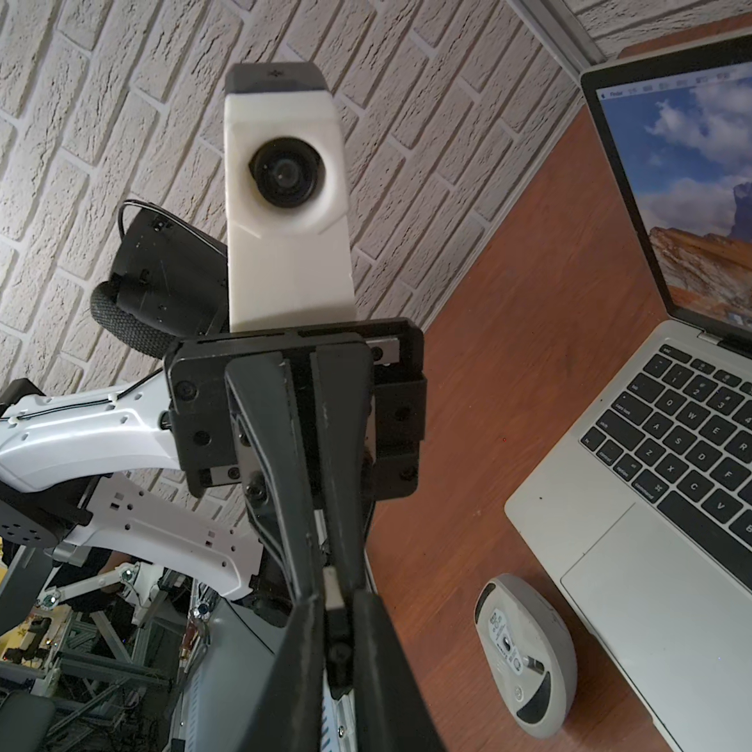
Would the light-grey mouse at 523,630 go between two walls 0.029m apart? No.
What depth would a depth sensor at the camera report for the light-grey mouse at 523,630? Round it. 0.31m.
